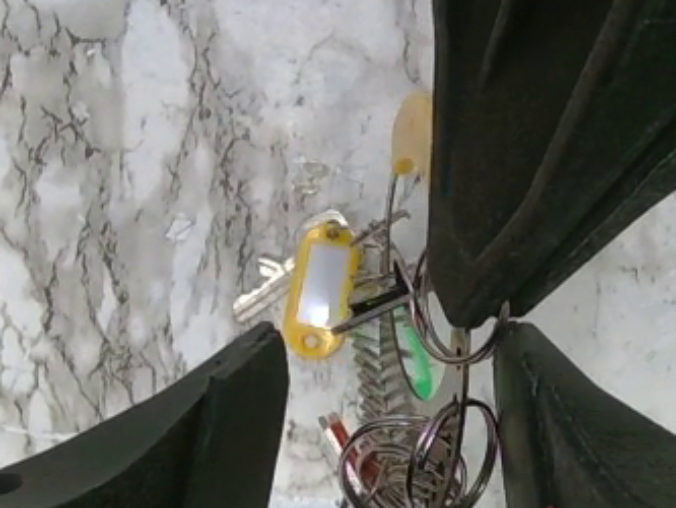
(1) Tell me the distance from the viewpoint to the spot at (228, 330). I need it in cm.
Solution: 29.4
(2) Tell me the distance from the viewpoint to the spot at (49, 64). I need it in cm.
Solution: 30.1
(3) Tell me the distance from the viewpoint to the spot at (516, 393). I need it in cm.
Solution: 11.9
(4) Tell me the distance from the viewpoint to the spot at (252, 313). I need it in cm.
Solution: 29.3
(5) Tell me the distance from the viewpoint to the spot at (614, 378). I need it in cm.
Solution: 28.6
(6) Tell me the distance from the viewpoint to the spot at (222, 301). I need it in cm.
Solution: 29.5
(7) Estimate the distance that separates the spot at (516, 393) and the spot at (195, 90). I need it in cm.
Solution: 21.2
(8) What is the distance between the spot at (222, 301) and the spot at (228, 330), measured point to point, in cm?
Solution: 1.0
